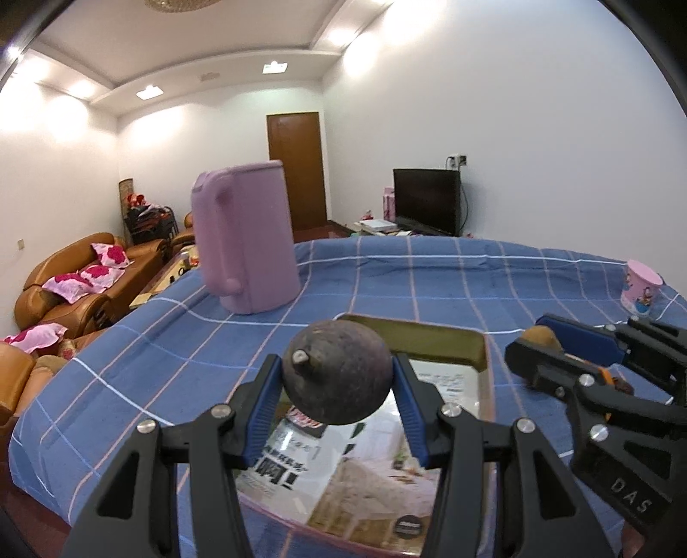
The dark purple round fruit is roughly 4 cm across.
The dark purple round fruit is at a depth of 9 cm.
